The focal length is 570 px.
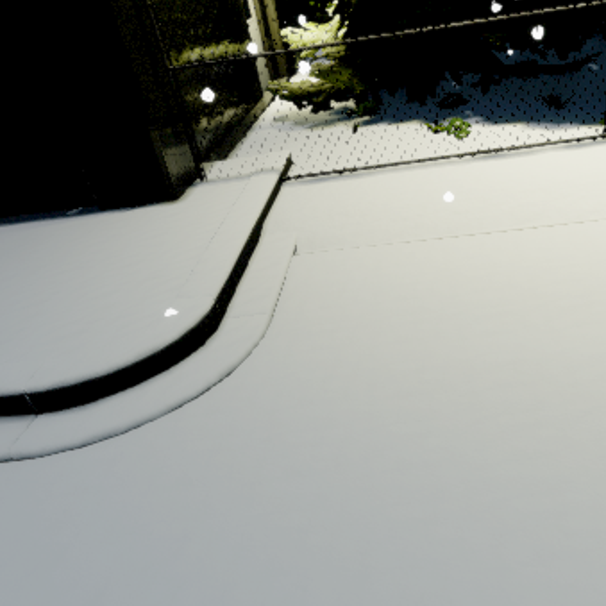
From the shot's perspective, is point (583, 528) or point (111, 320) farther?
point (111, 320)

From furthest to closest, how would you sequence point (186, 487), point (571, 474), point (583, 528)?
point (186, 487)
point (571, 474)
point (583, 528)

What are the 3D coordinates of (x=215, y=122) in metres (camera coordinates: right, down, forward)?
(-1.31, -2.76, 9.80)

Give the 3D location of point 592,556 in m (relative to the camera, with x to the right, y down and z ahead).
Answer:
(1.30, 1.14, 2.30)

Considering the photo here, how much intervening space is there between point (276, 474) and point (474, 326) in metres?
1.89

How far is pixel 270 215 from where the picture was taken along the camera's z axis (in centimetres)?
671

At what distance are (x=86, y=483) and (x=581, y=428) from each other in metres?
2.92

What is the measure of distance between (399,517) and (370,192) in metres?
4.70

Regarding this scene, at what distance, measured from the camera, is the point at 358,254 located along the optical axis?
5625mm

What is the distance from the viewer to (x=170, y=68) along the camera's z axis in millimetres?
7284

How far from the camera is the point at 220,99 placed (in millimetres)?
10245

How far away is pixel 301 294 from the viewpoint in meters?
5.15

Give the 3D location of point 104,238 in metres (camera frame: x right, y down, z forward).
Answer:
(-2.06, -0.63, 6.57)

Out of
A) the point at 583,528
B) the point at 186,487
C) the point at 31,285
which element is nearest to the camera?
the point at 583,528

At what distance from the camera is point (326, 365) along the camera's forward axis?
13.3ft

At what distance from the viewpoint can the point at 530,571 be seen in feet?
7.59

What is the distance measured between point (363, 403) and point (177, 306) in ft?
6.05

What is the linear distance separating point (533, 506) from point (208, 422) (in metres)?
2.11

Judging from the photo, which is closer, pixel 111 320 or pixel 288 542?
pixel 288 542

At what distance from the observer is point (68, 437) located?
12.6ft

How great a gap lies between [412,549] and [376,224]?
4055 mm

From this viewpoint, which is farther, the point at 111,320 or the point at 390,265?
the point at 390,265

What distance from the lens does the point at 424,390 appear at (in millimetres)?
3588
